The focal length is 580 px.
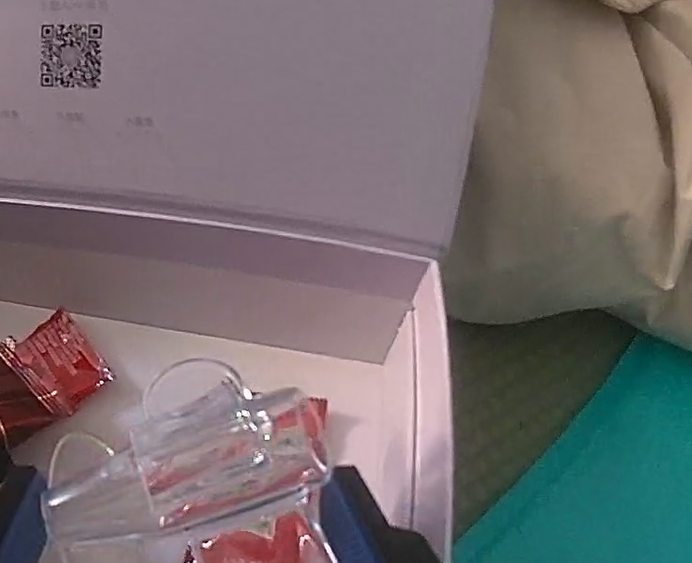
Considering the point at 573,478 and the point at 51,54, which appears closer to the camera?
the point at 51,54

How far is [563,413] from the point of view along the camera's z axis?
0.684 feet

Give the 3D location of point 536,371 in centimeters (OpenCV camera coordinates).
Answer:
(7.6, 3.3, 21.8)

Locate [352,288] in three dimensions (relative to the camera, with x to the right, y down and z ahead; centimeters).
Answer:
(0.2, 0.2, 17.5)

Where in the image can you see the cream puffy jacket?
(685, 50)

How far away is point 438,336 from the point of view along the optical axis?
0.15 meters

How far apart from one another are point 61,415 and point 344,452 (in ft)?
0.30

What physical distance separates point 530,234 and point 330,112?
3.10 inches

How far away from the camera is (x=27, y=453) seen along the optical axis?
0.506 feet

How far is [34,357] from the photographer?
17.0 centimetres

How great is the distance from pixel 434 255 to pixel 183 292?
7.9cm

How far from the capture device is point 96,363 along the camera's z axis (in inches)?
6.89

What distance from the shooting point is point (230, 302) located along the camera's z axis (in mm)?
182

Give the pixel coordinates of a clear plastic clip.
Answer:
[216,464]

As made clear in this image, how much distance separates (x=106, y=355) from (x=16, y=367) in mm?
32

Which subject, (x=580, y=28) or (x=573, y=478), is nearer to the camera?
(x=580, y=28)

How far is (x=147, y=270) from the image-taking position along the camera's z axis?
0.569 feet

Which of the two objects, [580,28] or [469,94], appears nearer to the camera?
[469,94]

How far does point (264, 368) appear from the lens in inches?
7.57
